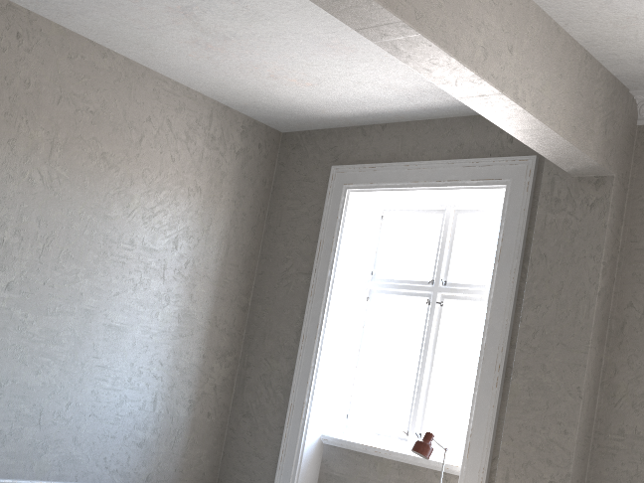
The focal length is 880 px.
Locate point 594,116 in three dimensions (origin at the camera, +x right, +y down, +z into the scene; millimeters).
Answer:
(1518, -691, 5015)

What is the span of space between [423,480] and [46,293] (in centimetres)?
288

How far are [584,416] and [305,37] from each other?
9.11 feet

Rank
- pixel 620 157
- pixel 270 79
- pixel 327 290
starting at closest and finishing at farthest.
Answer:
pixel 620 157
pixel 270 79
pixel 327 290

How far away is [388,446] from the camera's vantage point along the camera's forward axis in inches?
255

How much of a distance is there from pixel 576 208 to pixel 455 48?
1.79m

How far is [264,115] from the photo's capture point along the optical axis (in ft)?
23.3

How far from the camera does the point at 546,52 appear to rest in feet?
15.0

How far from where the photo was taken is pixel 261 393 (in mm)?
6927

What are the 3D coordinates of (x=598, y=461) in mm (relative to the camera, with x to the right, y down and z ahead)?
(1598, 1272, 5078)

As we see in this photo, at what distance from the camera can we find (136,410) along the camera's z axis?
6.41 metres

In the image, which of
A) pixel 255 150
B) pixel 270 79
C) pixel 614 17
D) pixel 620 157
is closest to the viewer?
pixel 614 17

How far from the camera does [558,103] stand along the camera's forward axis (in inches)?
185

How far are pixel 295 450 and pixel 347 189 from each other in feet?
6.66

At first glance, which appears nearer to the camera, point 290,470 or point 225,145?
point 290,470

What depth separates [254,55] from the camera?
5.84 meters

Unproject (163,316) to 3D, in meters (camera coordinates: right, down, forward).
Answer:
(-1.20, 0.57, 6.58)

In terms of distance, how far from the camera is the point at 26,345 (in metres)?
5.73

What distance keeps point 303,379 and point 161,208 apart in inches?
65.9

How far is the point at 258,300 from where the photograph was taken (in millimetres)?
7199

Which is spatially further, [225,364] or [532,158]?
[225,364]

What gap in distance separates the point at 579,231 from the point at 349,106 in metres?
2.04

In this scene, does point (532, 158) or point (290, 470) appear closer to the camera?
point (532, 158)
